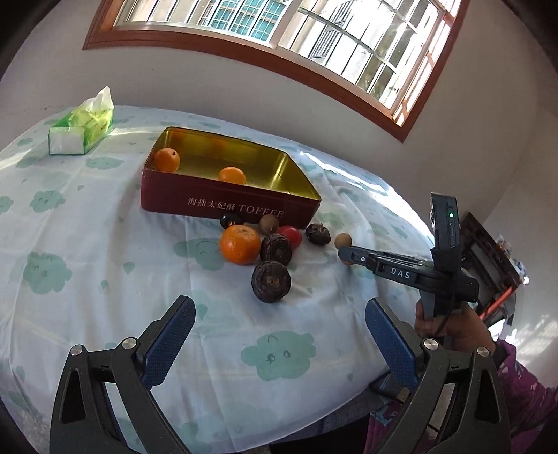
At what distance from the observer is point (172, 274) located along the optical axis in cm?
17.3

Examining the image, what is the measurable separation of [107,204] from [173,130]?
7.26 inches

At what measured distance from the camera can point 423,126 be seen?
0.859m

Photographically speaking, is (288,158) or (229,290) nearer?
(229,290)

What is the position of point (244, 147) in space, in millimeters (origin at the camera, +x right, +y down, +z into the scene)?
(-67, -167, 376)

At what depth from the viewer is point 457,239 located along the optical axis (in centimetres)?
16.0

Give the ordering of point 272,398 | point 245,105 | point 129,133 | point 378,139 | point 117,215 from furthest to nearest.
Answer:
1. point 378,139
2. point 245,105
3. point 129,133
4. point 117,215
5. point 272,398

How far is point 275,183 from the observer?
0.391 m

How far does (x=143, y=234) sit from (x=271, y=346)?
0.164m

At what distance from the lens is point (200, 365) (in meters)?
0.127

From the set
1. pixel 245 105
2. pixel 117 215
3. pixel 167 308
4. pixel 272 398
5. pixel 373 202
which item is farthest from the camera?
pixel 245 105

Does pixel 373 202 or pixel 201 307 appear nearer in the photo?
pixel 201 307

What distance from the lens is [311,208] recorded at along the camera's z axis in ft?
0.961

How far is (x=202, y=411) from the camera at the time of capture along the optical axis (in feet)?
0.332

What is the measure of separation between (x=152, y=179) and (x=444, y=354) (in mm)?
263

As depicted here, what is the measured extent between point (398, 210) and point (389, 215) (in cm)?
11.8

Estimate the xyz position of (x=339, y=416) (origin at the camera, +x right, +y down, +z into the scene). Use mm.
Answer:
(51, 152, 129)

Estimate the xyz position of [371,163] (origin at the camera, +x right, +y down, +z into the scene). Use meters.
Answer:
(0.461, -0.369, 0.974)

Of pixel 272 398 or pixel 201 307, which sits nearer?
pixel 272 398

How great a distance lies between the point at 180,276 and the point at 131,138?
13.54 inches

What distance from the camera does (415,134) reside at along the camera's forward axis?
886 mm

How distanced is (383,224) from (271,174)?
295 mm

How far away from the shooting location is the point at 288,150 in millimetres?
611
